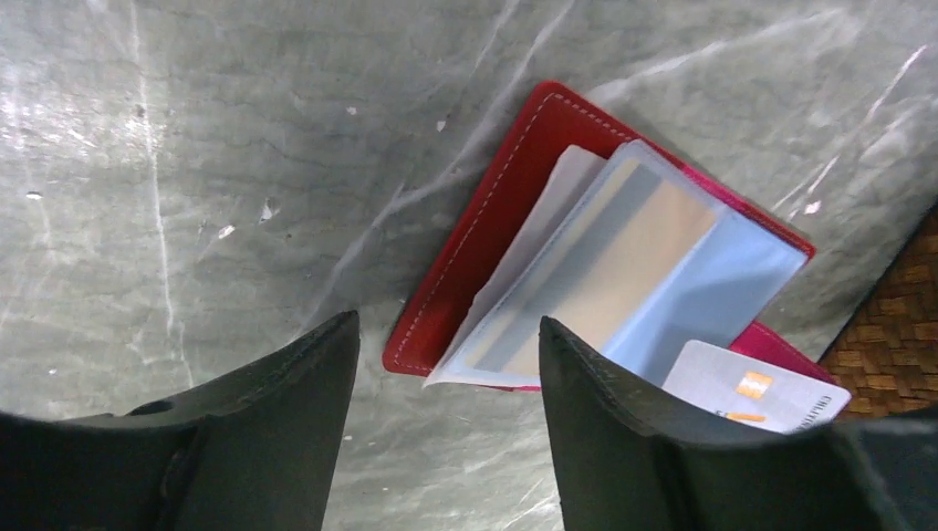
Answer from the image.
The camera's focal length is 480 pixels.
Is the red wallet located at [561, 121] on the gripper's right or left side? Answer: It's right for the red wallet located at [561, 121].
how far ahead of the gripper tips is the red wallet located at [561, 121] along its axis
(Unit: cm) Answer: I'd say 3.6 centimetres.
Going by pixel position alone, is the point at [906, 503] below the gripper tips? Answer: Yes.
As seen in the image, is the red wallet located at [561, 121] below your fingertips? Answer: No.
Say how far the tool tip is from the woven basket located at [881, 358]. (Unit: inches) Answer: It measures 9.6 inches.
